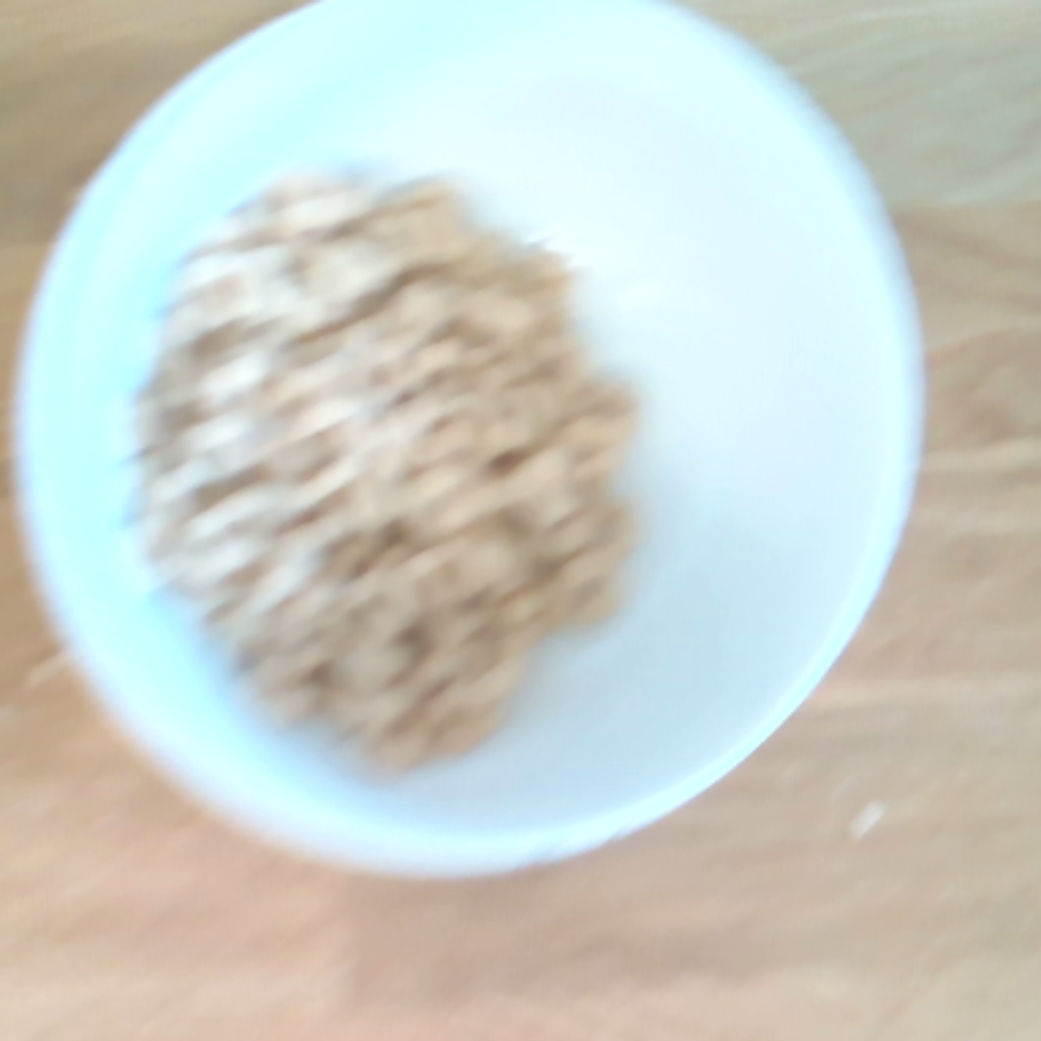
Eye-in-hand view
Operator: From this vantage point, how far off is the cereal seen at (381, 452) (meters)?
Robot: 0.318 m
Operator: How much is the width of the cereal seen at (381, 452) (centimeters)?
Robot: 9.6 cm
